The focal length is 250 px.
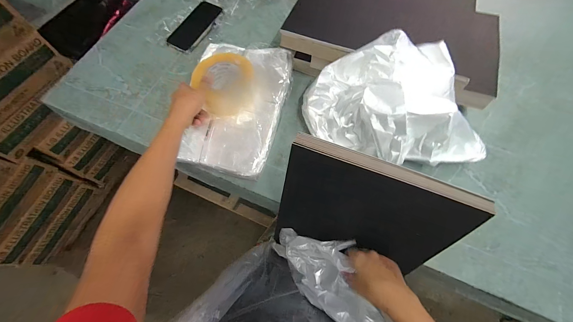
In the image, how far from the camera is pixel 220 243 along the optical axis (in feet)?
4.344

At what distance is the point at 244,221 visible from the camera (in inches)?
52.86

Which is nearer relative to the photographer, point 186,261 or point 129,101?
point 129,101

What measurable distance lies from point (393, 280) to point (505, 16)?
33.69 inches

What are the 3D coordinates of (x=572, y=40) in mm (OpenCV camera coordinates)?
(799, -337, 690)

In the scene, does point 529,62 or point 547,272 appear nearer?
point 547,272

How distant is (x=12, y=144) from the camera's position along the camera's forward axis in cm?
91.7

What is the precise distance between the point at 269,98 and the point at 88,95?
45.7cm

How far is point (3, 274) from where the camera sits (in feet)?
3.712

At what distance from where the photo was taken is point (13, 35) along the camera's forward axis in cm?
78.5

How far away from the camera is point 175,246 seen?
4.256ft

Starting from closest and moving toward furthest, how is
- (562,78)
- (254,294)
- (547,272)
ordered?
(254,294), (547,272), (562,78)

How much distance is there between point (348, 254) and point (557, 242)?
37.8 cm

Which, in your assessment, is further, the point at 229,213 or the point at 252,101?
the point at 229,213

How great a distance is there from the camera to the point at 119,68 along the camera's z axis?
640mm

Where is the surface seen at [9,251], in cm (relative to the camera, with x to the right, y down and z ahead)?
(-121.7, 39.7, 108.7)

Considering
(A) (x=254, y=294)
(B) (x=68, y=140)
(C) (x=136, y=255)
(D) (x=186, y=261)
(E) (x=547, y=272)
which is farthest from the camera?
(D) (x=186, y=261)

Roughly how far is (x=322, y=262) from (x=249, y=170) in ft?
0.735

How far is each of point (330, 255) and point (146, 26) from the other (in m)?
0.747

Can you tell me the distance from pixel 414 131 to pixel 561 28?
0.700 meters

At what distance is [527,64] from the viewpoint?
0.614 meters

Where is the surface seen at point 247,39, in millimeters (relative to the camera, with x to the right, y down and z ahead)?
(-106, -327, 667)

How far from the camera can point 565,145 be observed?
49.7 cm
